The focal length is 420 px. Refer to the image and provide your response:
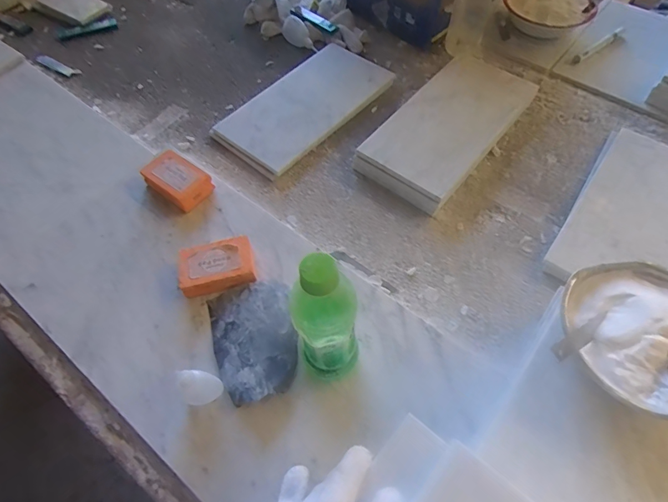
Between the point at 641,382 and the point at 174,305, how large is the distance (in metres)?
0.494

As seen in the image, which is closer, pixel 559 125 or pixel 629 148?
pixel 629 148

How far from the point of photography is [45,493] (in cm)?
119.0

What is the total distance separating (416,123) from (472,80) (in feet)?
0.444

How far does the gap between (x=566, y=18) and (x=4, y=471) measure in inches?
74.20

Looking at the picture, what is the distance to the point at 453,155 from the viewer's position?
0.601 meters

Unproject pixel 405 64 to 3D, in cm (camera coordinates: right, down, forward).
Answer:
(13.2, -34.4, 77.2)

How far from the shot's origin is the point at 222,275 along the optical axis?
0.518 metres

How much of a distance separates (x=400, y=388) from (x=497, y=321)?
0.499 ft

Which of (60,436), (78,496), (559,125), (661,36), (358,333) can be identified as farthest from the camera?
(60,436)

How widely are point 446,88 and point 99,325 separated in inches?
23.92

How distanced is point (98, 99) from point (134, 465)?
57.3 cm

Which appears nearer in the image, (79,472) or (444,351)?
(444,351)

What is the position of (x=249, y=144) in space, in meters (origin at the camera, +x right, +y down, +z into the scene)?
(-0.129, -0.163, 0.642)

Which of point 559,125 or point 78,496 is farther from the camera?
point 78,496

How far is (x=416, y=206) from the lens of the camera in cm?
61.2

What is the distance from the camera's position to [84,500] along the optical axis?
111.3cm

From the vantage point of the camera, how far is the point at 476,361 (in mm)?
494

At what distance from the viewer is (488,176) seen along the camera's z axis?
0.643m

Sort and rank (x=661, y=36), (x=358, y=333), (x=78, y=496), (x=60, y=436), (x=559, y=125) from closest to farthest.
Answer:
(x=358, y=333) → (x=559, y=125) → (x=661, y=36) → (x=78, y=496) → (x=60, y=436)

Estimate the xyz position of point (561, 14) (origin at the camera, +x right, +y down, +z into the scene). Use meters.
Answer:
(0.403, -0.420, 0.744)

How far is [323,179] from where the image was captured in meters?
0.641

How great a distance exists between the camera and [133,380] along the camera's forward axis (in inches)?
18.82
